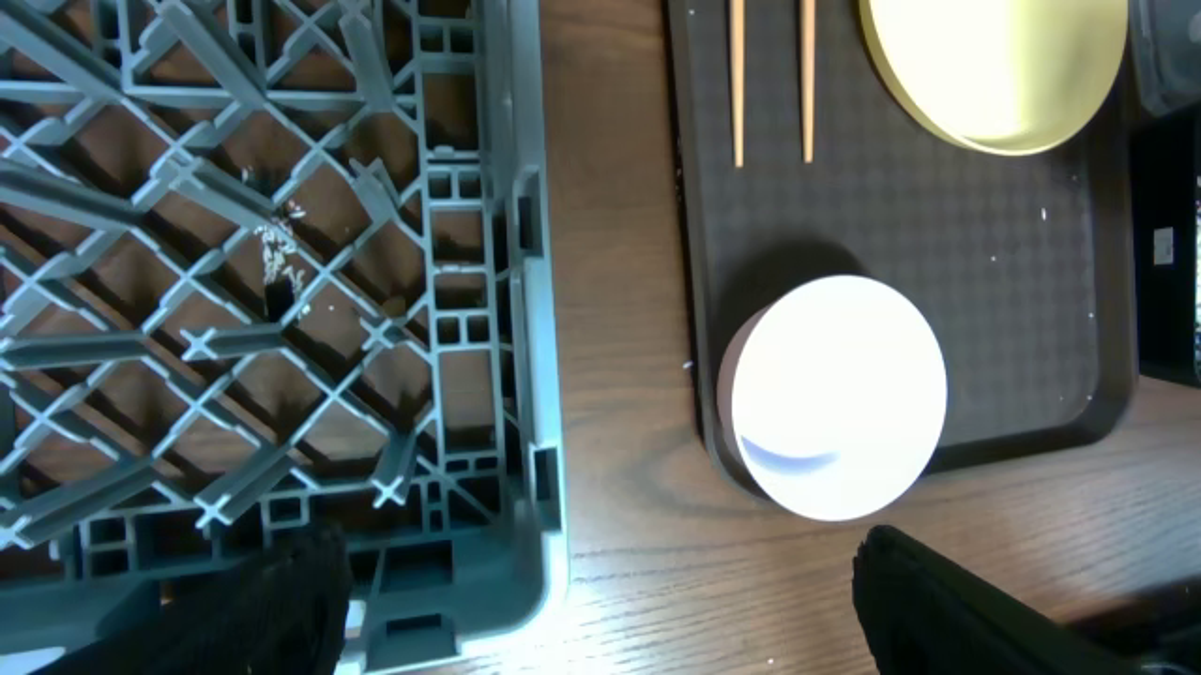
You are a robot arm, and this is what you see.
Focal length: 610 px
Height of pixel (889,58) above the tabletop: 0.7 inches
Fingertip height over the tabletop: 8.4 inches
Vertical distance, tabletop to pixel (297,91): 0.6 inches
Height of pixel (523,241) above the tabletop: 3.6 inches
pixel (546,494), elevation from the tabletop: 3.6 inches
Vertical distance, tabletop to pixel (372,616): 2.9 inches
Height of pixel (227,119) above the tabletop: 0.6 inches
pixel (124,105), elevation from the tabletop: 0.6 inches
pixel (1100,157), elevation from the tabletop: 0.0 inches
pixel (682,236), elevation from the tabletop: 0.0 inches
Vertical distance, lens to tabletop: 12.0 inches
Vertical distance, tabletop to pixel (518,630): 3.9 inches
